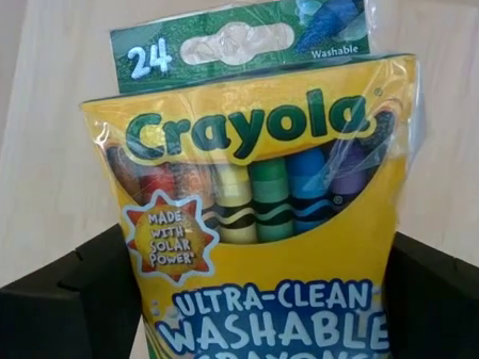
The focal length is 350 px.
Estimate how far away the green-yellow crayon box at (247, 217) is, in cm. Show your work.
Real size ≈ 5.6 cm
Edges: (122, 228), (394, 205)
Size in pixels = √((394 - 122)² + (228 - 205)²) = 273 px
Distance from the camera = focal length × real size / size in pixels = 350 × 5.6 / 273 = 7.2 cm
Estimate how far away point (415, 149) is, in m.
0.201
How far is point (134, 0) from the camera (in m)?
0.222
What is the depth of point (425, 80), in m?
0.201
